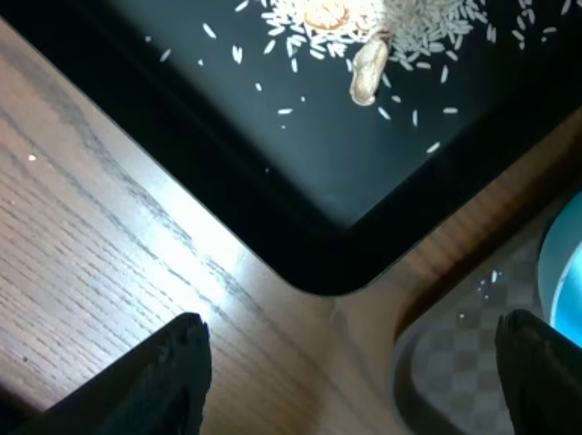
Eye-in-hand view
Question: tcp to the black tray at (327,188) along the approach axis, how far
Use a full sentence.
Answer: Looking down the gripper's axis, the fingertips are behind the black tray at (327,188) by 126 millimetres.

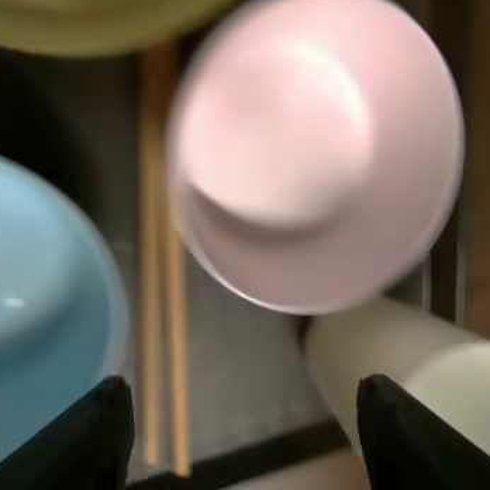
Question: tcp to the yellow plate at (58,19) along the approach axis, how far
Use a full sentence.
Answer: Looking down the gripper's axis, the fingertips are behind the yellow plate at (58,19) by 105 millimetres.

